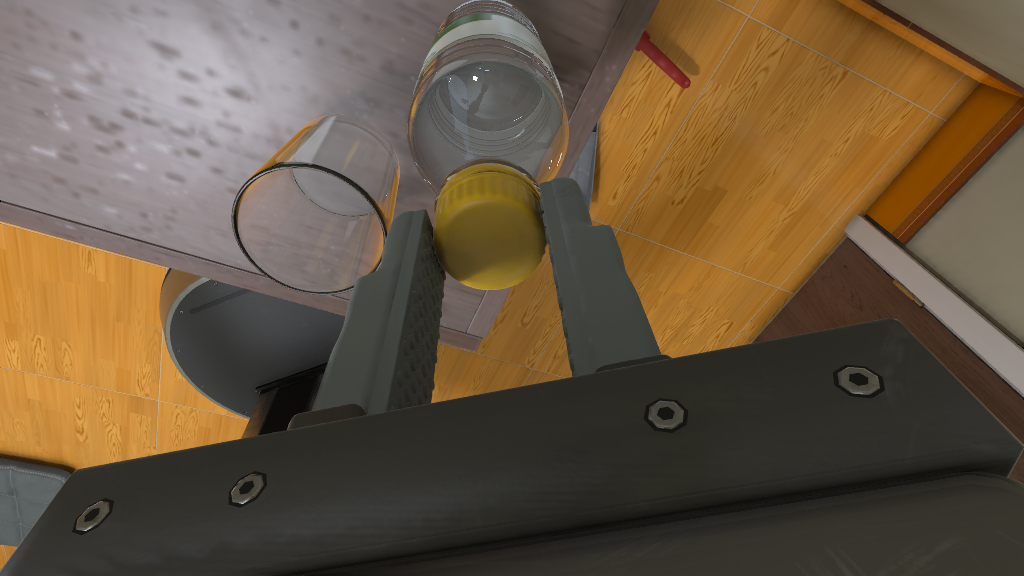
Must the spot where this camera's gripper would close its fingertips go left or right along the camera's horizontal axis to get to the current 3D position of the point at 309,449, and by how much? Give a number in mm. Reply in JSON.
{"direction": "left", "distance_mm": 19}

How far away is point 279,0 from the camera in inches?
11.66

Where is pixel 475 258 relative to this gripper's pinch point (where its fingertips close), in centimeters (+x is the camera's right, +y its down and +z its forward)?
(-0.4, 1.0, -0.8)

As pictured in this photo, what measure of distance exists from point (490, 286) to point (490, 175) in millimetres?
31

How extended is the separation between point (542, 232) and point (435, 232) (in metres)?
0.03

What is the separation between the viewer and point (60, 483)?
1.70 meters

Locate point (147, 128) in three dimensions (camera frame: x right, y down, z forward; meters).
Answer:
(-0.230, -0.101, 0.334)

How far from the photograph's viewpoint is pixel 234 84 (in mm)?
321

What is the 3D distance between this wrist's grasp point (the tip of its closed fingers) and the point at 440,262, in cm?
1.9

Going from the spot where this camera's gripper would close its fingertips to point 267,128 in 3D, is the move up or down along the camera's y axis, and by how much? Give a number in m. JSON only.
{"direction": "up", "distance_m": 0.084}

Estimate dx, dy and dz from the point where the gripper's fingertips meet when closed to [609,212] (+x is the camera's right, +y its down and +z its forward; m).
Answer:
(0.240, -0.163, 1.117)

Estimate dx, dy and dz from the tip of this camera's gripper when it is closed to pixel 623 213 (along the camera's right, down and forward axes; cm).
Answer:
(27.4, -16.1, 112.0)

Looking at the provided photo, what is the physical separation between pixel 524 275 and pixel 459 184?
3.0cm

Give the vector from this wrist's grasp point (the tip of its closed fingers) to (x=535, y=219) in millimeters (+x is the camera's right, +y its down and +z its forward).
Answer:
(12, 0, -14)

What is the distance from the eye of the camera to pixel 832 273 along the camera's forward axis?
133.8 cm

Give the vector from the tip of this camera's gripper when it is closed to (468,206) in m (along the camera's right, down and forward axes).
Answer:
(-0.005, -0.003, -0.018)

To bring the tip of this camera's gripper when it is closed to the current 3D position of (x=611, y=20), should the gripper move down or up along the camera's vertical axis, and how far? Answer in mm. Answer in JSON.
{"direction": "up", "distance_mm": 139}

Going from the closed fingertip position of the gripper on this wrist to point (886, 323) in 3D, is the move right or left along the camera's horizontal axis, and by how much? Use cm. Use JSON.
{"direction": "right", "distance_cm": 5.0}

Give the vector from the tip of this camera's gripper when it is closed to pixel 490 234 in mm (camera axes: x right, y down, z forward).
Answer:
(1, 4, -12)

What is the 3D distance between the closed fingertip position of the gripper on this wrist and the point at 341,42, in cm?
22.3
